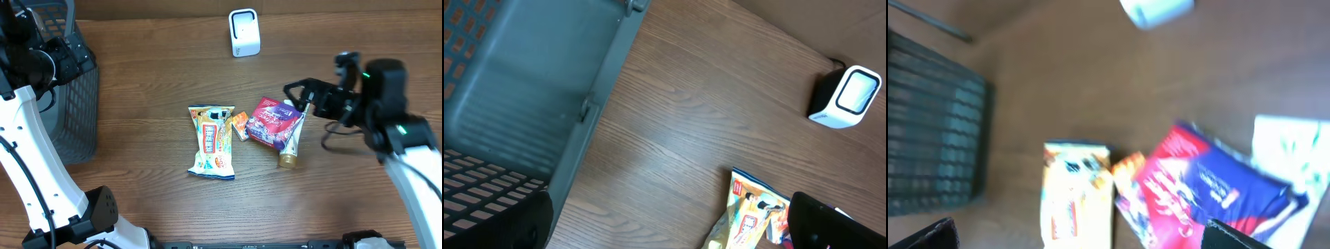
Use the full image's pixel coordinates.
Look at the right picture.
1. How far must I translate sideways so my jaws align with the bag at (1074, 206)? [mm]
7mm left
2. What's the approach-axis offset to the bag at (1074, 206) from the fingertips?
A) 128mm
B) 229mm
B
